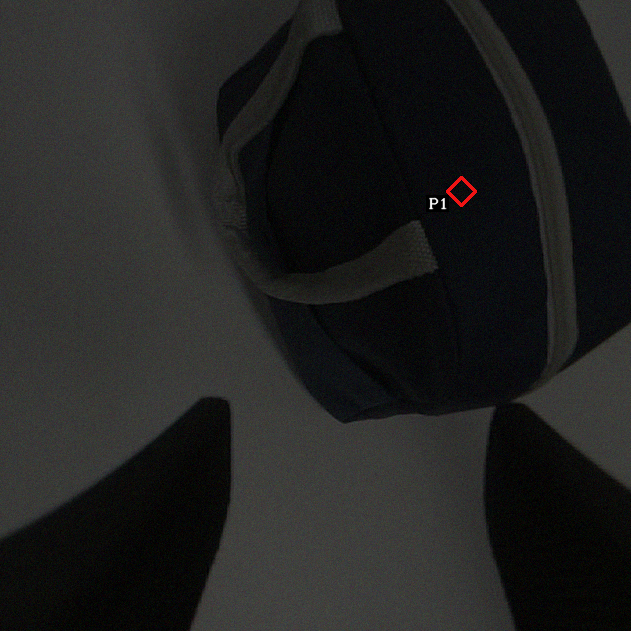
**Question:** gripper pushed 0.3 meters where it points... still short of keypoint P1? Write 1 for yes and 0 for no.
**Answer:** 0

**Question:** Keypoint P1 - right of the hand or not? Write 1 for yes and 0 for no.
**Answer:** 1

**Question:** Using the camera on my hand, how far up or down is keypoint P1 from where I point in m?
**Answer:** up: 0.019 meters

